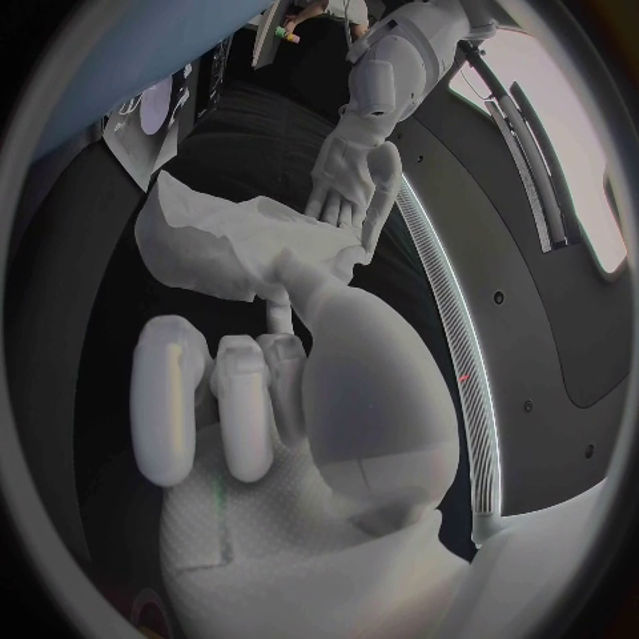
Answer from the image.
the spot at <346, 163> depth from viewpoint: 17.7 cm
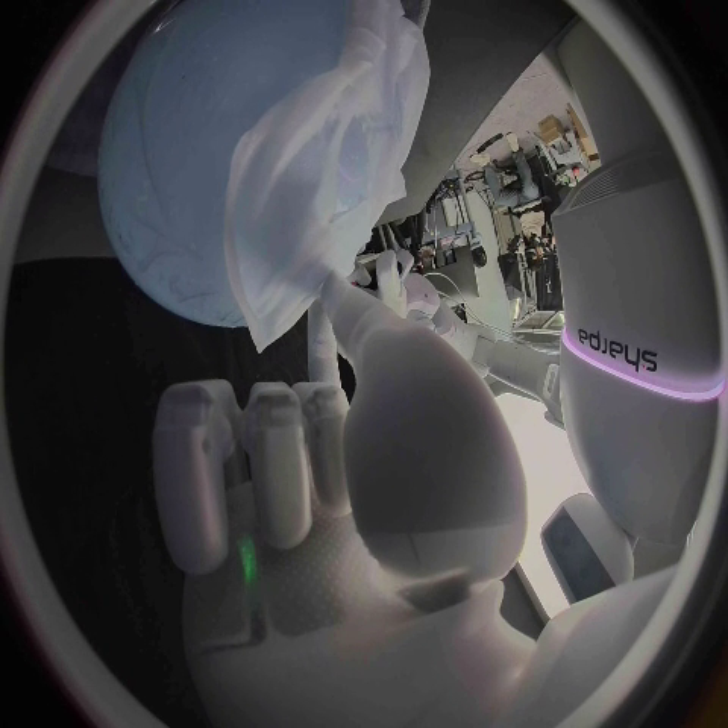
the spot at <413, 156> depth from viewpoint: 29.1 cm
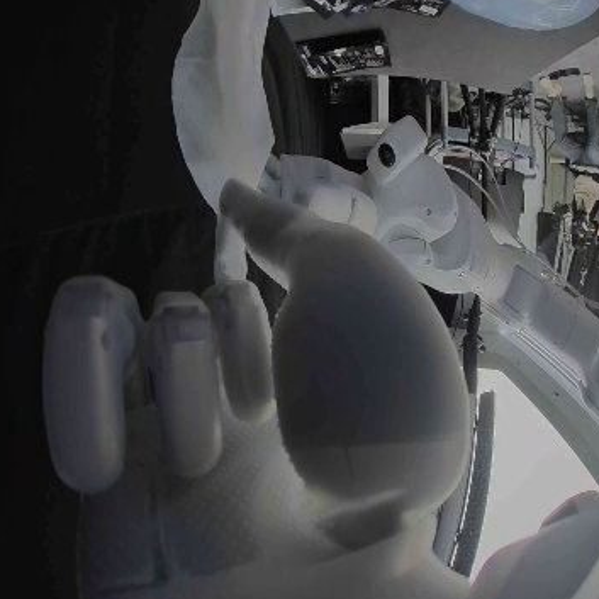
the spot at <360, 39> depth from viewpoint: 33.0 cm
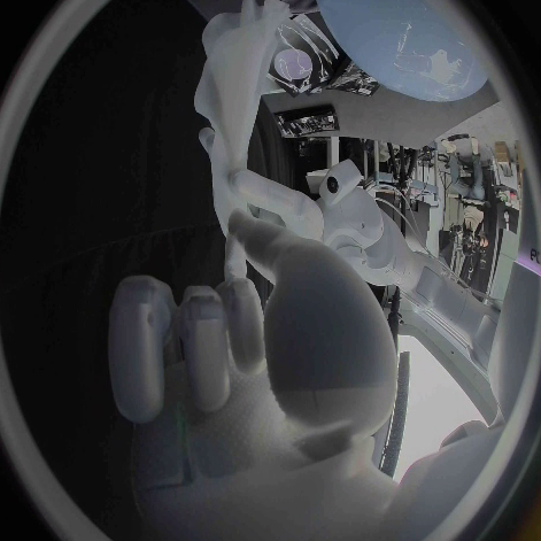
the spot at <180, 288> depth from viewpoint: 50.8 cm
